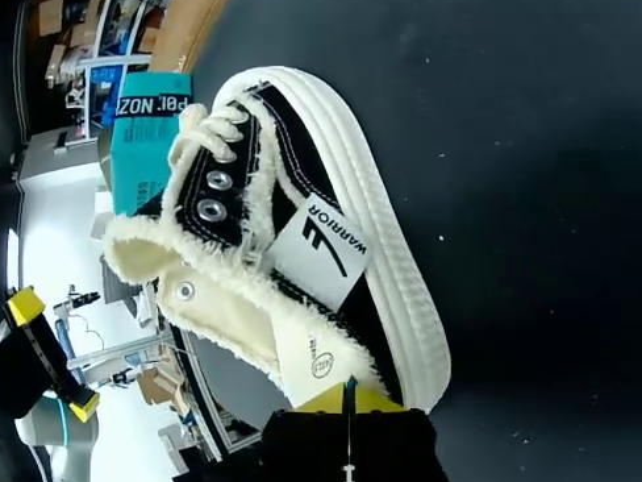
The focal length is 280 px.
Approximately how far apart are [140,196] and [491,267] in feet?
1.83

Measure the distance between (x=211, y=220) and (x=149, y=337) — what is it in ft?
4.52

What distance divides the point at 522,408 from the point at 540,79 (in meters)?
0.15

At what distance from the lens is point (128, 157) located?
0.35 m

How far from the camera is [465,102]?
0.332 ft

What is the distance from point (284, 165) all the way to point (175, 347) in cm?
127.7

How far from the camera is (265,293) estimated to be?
0.09m

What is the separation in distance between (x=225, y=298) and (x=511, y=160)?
15.7 cm

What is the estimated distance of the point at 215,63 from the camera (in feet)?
1.14

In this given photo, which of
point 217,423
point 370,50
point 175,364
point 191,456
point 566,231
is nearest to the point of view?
point 566,231

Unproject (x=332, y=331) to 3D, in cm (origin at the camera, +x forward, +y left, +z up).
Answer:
(9.6, -0.4, -3.3)

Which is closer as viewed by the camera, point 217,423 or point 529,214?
point 529,214

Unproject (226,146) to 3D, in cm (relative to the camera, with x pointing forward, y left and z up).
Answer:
(12.0, 4.4, 4.5)

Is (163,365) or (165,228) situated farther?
(163,365)

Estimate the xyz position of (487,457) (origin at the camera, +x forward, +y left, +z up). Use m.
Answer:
(0.095, -0.090, -0.116)

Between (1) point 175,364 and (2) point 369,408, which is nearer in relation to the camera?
(2) point 369,408

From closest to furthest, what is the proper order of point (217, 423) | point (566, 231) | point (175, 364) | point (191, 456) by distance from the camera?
point (566, 231) < point (217, 423) < point (175, 364) < point (191, 456)

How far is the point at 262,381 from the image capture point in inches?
11.54

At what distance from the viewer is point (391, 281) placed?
0.371ft

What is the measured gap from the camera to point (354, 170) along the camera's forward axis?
130mm

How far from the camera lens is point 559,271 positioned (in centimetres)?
7.7

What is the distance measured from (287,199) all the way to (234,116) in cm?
6.5

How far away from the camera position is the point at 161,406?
228.9 centimetres
